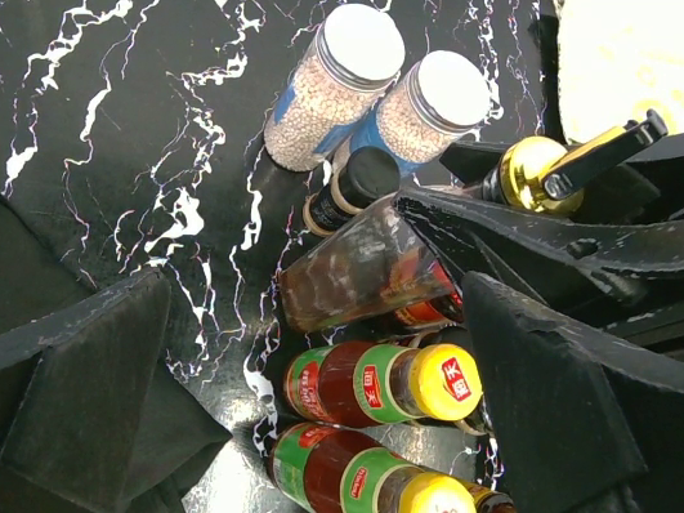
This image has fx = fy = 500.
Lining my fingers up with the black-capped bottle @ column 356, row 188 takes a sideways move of 0.9 inches right.
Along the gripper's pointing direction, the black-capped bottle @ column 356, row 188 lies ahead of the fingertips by 6.0 inches.
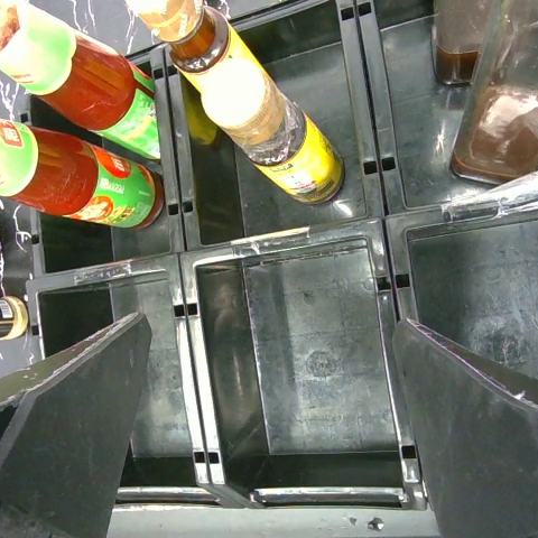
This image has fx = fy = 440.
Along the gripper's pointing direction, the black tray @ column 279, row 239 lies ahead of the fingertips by 3.6 inches.
